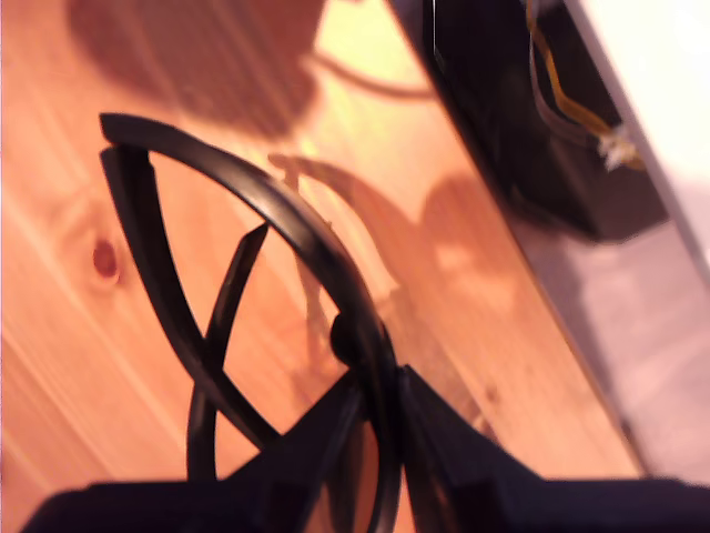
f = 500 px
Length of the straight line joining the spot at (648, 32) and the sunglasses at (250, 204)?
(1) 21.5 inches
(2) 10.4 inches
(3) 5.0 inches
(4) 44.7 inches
3
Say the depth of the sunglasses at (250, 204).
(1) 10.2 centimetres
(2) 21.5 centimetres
1
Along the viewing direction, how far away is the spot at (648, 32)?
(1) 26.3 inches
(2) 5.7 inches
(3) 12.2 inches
2
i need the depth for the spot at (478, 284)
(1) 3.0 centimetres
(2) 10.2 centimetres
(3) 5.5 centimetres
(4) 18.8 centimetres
4
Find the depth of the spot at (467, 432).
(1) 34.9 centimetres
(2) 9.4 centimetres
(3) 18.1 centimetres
2
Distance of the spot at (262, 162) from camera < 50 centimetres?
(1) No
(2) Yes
2
